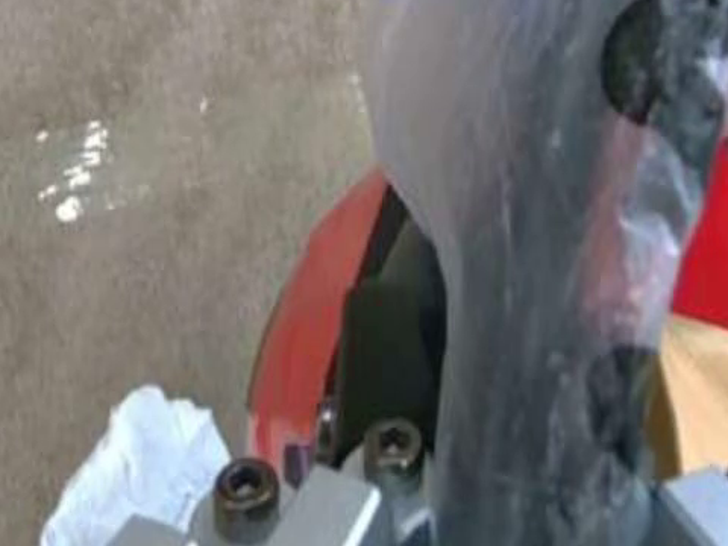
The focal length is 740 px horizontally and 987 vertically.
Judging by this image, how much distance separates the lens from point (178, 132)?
18.95 inches

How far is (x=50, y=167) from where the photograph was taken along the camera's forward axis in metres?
0.448

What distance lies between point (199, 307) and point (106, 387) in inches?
2.60

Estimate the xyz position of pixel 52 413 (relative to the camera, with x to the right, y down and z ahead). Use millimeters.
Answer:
(-179, 60, 429)

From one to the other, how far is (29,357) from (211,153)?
5.71 inches

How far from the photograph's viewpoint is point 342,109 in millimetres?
529

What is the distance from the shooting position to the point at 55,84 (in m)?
0.457

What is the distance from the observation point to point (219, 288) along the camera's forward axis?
1.566 feet

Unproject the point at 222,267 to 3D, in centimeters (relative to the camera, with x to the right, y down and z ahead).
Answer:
(-9.1, -0.3, 48.0)

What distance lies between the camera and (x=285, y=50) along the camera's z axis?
20.49 inches

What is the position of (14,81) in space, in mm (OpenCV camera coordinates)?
(-210, -87, 448)

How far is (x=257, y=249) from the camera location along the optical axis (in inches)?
19.33

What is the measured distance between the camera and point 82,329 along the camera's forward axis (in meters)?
0.442

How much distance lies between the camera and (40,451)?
16.67 inches

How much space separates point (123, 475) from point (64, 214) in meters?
0.126
